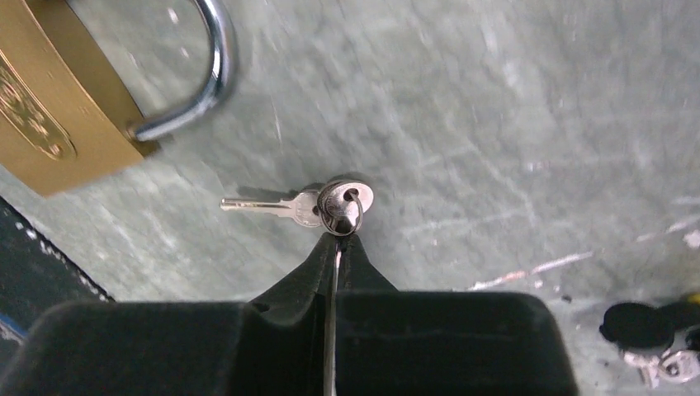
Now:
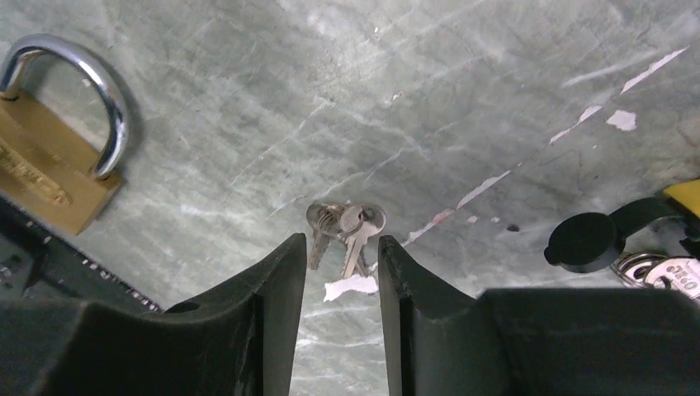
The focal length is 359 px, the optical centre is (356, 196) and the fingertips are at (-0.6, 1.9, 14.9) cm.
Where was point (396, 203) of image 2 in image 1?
[481, 255]
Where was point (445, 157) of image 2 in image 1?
[548, 228]
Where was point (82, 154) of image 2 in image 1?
[116, 98]
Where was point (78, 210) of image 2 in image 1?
[75, 169]
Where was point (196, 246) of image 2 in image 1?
[217, 244]
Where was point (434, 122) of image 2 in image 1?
[558, 197]
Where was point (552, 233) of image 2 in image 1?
[605, 312]
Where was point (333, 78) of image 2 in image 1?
[493, 128]
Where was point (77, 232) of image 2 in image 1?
[47, 192]
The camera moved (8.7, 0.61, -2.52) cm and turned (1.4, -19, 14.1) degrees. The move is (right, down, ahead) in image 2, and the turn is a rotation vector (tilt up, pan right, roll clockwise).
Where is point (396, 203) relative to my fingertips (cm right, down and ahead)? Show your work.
Match in image 1: (481, 255)
Lens distortion: small
With the camera's turn undone = (481, 255) rotated by (-1.4, 19, -14.1) degrees = (654, 221)
Shift in x = 654 − 396 = 258 px
Pixels from centre = 654 − 356 = 298 px
Depth = (focal length × move right − pixels from centre × move ahead) ÷ shift = (359 × 8.7 − 298 × (-2.52)) ÷ 258 = (3123.3 − (-750.96)) ÷ 258 = 3874.26 ÷ 258 = 15.0 cm
Right of the camera = (x − centre x) × depth ÷ focal length = (396 − 356) × 15.0 ÷ 359 = 1.7 cm
Down from the camera = (y − centre y) × depth ÷ focal length = (203 − 196) × 15.0 ÷ 359 = 0.3 cm
From the fingertips = (right, down, depth) − fingertips = (1.7, 0.3, 15.0) − (-0.6, 1.9, 14.9) = (2.3, -1.6, 0.1) cm
Between the fingers? maybe
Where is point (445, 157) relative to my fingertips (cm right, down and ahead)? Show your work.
Match in image 1: (548, 228)
Lens distortion: small
With the camera's turn undone = (548, 228) rotated by (-1.4, 19, -14.1) degrees = (746, 168)
Shift in x = 746 − 445 = 301 px
Pixels from centre = 746 − 356 = 390 px
Depth = (focal length × move right − pixels from centre × move ahead) ÷ shift = (359 × 8.7 − 390 × (-2.52)) ÷ 301 = (3123.3 − (-982.8)) ÷ 301 = 4106.1 ÷ 301 = 13.6 cm
Right of the camera = (x − centre x) × depth ÷ focal length = (445 − 356) × 13.6 ÷ 359 = 3.4 cm
Down from the camera = (y − centre y) × depth ÷ focal length = (157 − 196) × 13.6 ÷ 359 = -1.5 cm
From the fingertips = (right, down, depth) − fingertips = (3.4, -1.5, 13.6) − (-0.6, 1.9, 14.9) = (4.0, -3.4, -1.3) cm
Between the fingers? no
